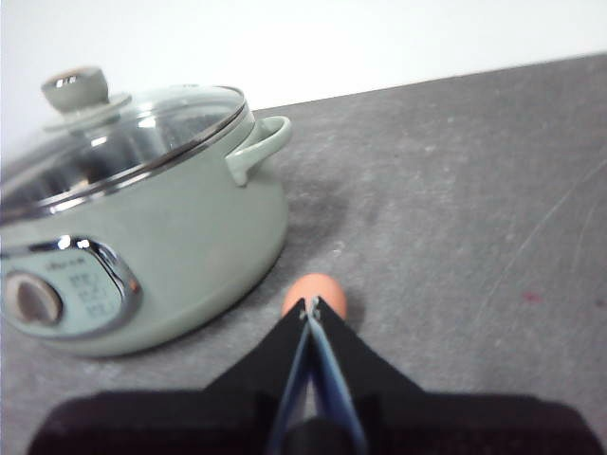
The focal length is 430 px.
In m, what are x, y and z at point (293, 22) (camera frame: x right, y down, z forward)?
(-0.030, -0.356, 0.749)

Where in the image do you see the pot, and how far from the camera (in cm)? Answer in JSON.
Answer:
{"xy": [143, 257], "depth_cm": 27.7}

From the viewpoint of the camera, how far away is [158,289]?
0.29m

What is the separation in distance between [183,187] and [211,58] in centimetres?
64.1

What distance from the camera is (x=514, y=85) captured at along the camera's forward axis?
0.60 metres

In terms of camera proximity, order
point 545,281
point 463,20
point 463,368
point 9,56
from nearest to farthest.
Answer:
point 463,368, point 545,281, point 463,20, point 9,56

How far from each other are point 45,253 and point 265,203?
5.97 inches

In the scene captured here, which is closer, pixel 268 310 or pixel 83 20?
pixel 268 310

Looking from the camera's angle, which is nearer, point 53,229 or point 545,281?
point 53,229

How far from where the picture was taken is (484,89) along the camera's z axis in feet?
2.04

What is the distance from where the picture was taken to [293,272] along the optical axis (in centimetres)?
37.1

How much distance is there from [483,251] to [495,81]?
1.353 ft

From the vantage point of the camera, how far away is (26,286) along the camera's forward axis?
10.45 inches

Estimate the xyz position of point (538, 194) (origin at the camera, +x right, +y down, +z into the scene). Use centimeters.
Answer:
(19.6, -2.7, 37.2)

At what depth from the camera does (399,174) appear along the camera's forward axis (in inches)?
18.58

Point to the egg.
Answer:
(315, 291)

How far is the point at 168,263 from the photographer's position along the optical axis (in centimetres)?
28.6

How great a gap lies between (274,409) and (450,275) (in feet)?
0.88

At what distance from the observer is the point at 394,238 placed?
374 millimetres
